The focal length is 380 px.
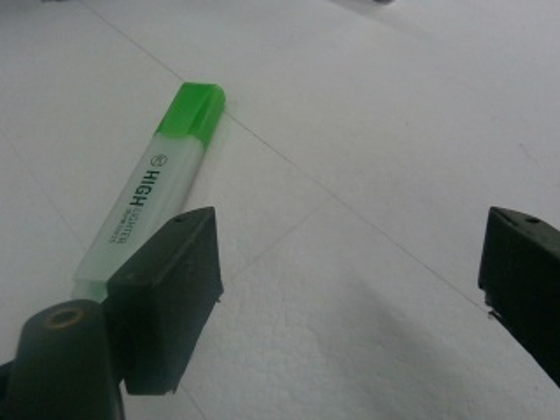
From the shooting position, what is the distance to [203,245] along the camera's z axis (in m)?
0.088

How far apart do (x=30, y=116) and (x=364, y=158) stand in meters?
0.183

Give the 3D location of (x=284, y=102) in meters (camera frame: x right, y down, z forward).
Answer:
(0.003, -0.059, 0.210)

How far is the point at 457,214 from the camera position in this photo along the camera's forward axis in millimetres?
159

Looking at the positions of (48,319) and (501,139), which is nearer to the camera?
(48,319)

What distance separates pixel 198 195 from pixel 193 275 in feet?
0.326

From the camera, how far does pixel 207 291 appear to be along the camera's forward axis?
9.0cm

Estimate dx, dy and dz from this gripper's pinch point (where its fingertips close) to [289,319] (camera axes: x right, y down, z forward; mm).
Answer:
(-16, 34, 29)

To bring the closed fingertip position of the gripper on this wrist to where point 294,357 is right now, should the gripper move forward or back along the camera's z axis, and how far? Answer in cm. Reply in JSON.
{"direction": "forward", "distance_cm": 2.1}

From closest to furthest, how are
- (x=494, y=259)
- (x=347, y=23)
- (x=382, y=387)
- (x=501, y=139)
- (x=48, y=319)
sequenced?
(x=48, y=319) < (x=494, y=259) < (x=382, y=387) < (x=501, y=139) < (x=347, y=23)

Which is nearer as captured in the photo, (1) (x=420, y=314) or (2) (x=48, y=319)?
(2) (x=48, y=319)

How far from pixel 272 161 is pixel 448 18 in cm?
17.1

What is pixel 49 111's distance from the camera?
0.222 m

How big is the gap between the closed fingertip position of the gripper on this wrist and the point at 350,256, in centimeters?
4.4

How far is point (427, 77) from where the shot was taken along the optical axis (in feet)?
0.698

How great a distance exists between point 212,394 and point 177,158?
97mm

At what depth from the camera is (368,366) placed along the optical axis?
0.418ft

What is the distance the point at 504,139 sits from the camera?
0.594ft

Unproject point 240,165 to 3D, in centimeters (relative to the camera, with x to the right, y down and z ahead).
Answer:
(-1.8, -2.1, 18.6)

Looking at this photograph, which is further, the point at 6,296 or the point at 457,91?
the point at 457,91

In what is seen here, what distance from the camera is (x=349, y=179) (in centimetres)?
17.5

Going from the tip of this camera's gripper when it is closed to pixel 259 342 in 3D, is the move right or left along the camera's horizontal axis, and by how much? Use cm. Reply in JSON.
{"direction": "left", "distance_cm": 2.6}

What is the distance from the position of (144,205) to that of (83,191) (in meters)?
0.048

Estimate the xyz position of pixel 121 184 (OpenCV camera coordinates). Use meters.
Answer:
(-0.073, -0.012, 0.185)

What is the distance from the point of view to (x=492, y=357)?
12.4cm

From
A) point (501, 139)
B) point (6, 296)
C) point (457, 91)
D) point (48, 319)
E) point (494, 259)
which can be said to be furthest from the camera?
point (457, 91)

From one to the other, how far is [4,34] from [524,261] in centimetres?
33.4
